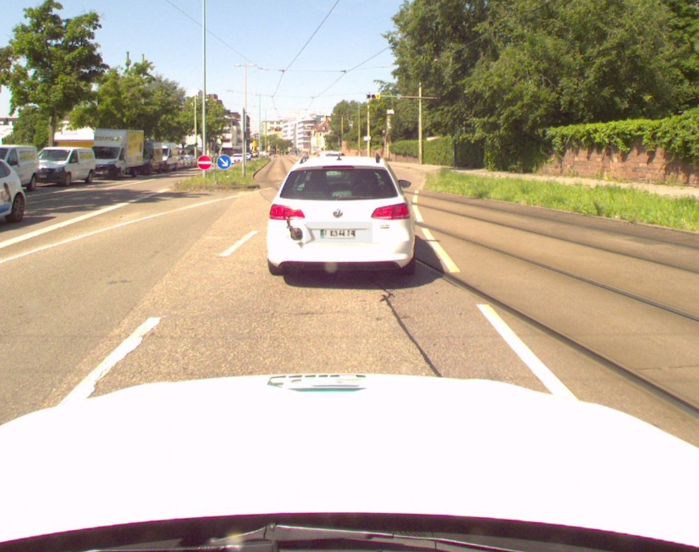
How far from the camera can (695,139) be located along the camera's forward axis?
20706 mm

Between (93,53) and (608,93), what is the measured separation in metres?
28.5

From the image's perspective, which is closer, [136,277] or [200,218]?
[136,277]

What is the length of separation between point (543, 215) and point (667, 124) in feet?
38.1

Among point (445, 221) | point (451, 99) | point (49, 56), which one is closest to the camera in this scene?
point (445, 221)

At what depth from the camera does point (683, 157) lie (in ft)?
72.0

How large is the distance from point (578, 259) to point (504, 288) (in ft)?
7.00

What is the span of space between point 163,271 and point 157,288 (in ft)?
2.84

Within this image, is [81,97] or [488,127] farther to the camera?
[488,127]

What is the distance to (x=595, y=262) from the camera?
8.01 meters

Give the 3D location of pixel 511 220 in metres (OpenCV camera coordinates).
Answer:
(3.35, -1.19, 12.94)

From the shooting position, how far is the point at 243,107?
29478 mm

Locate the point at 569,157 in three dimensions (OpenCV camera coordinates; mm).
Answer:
(10963, -5929, 30592)

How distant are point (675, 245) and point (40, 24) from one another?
34.9 metres

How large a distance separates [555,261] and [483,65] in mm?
29010

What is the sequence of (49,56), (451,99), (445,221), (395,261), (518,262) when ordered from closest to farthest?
(395,261) → (518,262) → (445,221) → (49,56) → (451,99)

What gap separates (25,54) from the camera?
2982 centimetres

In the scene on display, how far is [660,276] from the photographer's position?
23.5 feet

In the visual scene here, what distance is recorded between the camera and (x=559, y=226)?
11728 millimetres

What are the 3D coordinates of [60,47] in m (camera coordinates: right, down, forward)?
(-16.46, -12.59, 31.36)

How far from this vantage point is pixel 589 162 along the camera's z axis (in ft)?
94.2

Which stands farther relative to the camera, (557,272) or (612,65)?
(612,65)

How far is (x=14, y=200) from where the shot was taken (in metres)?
12.4
